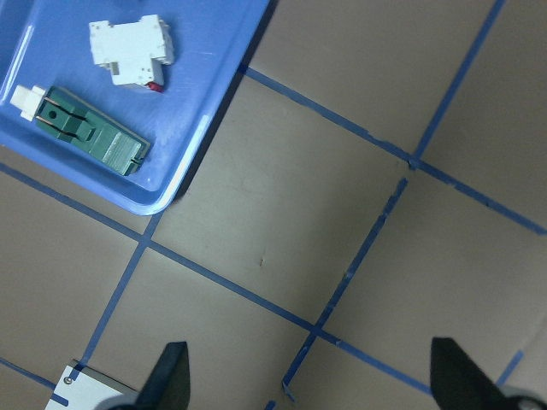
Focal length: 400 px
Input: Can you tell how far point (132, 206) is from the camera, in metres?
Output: 0.446 metres
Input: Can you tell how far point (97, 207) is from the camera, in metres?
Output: 0.476 metres
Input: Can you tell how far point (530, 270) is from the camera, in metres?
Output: 0.479 metres
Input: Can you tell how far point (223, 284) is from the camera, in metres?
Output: 0.489 metres
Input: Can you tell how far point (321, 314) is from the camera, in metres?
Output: 0.493 metres
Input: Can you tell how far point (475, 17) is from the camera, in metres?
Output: 0.434 metres
